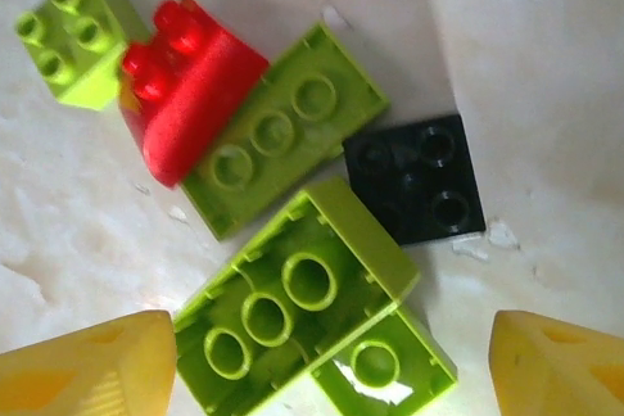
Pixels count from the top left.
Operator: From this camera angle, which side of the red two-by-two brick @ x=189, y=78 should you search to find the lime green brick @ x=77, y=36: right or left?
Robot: left
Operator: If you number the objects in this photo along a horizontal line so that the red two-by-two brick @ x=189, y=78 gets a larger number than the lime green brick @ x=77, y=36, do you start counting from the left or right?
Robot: left
